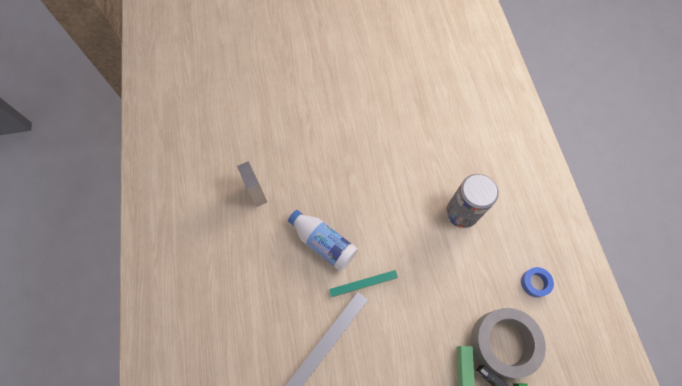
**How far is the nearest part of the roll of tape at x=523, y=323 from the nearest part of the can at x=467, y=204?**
16 centimetres

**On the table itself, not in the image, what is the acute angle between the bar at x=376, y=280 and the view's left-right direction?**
16 deg

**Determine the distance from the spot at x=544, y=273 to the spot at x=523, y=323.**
12 centimetres

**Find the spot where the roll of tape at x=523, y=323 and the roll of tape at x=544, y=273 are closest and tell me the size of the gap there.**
5 centimetres

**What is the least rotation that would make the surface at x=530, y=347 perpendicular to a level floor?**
1 deg

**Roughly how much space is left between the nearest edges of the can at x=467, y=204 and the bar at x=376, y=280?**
15 centimetres

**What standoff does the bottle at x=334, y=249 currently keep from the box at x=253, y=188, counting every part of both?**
7 centimetres

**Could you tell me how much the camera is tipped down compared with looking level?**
68 deg

